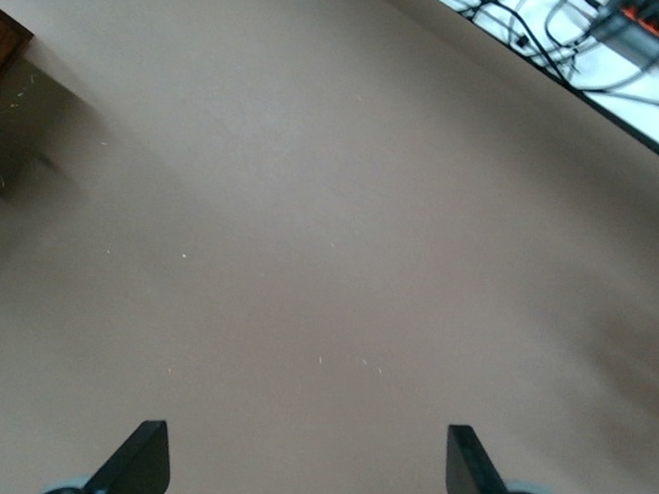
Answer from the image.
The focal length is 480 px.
the surface at (x=292, y=299) z distance from camera (inches): 23.5
the surface at (x=478, y=103) depth from viewpoint (inches): 23.4
depth of the surface at (x=408, y=49) (inches): 24.0
d(the surface at (x=555, y=339), the surface at (x=292, y=299)) (inches): 12.8
